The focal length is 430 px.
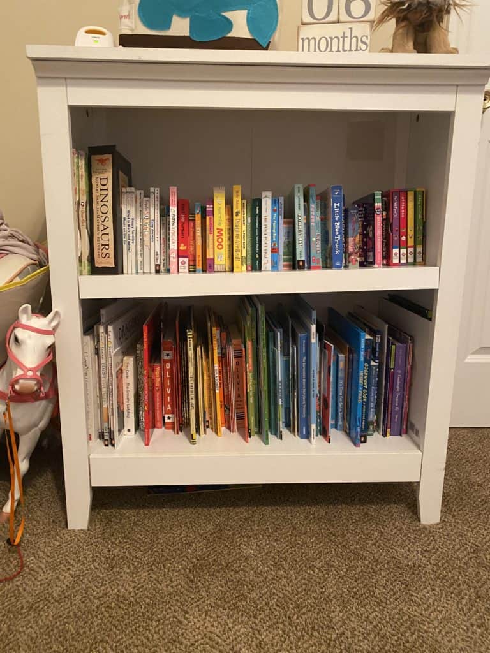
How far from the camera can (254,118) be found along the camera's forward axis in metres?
1.19

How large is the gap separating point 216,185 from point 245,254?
0.35 m

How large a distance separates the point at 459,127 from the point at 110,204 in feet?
2.36

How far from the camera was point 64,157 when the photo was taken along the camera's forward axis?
816 mm

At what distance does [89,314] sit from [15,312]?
16cm

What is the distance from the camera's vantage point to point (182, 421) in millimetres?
1070

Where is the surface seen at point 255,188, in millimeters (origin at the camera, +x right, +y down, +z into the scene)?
(30, -395, 1230)

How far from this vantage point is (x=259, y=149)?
1208 millimetres

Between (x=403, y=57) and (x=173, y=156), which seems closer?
(x=403, y=57)

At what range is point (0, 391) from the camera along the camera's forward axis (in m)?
0.94

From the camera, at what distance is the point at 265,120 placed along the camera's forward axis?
46.9 inches

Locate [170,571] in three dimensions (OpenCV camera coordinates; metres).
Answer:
(-0.14, 0.47, 0.83)

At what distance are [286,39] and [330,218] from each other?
0.62 meters

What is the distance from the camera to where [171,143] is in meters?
1.19

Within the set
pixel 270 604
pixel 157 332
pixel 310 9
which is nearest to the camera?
pixel 270 604

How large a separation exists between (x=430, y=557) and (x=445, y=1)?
1.15m

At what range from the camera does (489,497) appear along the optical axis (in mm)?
1073

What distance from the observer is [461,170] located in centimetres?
87

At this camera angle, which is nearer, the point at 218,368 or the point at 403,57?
the point at 403,57

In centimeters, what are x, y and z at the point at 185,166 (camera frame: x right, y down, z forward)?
(-17, -45, 121)

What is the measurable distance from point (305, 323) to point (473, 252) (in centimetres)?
76

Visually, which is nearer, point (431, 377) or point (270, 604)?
point (270, 604)

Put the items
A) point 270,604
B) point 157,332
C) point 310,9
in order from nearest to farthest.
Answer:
point 270,604
point 310,9
point 157,332
